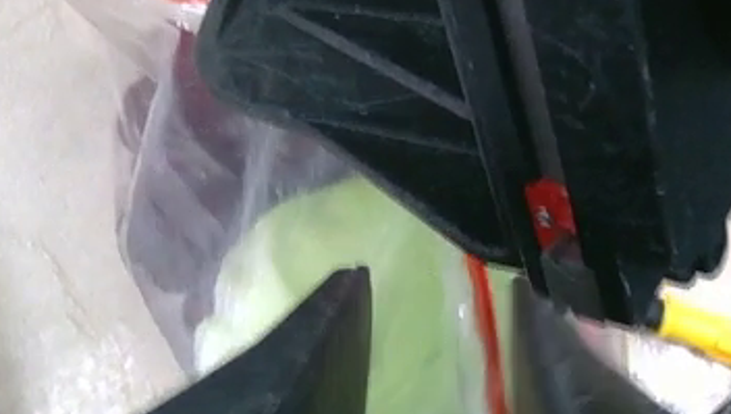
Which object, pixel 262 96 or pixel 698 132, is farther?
pixel 262 96

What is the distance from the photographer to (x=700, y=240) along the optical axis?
0.09 meters

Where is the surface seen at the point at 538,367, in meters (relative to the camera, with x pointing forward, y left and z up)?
(0.100, -0.020, -0.018)

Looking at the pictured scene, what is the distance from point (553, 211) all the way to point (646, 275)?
0.46 inches

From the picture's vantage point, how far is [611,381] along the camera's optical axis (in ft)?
0.31

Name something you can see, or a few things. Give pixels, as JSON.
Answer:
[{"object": "pale green cabbage", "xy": [401, 346]}, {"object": "zipper strip", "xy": [489, 356]}]

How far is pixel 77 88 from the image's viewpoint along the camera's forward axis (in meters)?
0.39

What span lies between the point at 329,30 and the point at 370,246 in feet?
0.21

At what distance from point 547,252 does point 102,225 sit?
317 mm

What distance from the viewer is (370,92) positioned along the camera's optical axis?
127 millimetres

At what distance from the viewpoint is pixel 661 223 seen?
79 mm

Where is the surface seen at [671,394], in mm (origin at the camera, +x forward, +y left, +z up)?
(391, -136, -83)

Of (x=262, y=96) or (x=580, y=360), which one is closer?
(x=580, y=360)

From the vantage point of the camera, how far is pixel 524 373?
0.339ft

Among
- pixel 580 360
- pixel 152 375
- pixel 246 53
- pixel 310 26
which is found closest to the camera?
pixel 580 360

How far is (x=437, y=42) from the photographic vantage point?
0.11 m

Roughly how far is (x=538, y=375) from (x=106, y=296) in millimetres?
308

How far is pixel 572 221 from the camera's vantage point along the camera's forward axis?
0.09 meters
